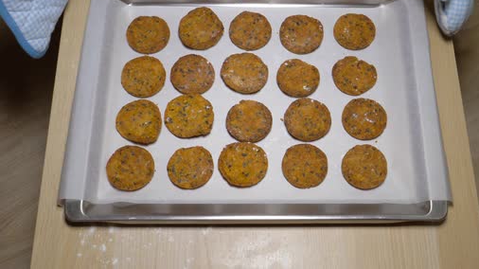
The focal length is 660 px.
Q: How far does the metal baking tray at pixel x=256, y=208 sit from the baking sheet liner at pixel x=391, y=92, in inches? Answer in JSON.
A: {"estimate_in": 9}
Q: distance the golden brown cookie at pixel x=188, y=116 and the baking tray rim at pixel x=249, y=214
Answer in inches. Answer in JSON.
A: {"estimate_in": 6}
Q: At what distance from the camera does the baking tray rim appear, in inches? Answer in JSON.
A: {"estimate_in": 28}
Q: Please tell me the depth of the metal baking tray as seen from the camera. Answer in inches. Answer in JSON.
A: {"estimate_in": 28}
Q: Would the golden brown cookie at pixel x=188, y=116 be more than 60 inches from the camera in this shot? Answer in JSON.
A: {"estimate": false}
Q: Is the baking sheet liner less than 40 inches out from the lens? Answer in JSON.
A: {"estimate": true}
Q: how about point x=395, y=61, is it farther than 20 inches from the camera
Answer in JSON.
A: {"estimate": true}
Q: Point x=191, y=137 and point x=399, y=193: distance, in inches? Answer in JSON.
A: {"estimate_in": 10}
